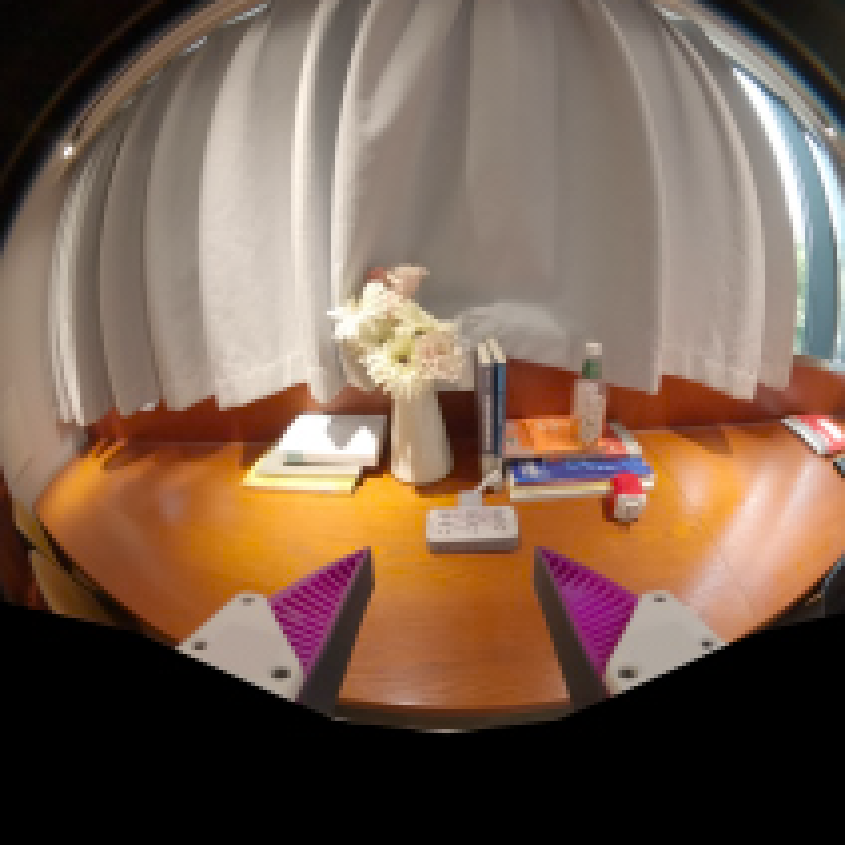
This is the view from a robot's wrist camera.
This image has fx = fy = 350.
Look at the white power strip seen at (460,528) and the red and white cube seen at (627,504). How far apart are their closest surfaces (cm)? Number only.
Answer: 16.9
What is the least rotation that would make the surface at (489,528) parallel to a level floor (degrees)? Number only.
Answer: 4
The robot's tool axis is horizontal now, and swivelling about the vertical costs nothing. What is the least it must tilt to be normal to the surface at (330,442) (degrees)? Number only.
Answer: 80
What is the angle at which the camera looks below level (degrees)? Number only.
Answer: 27
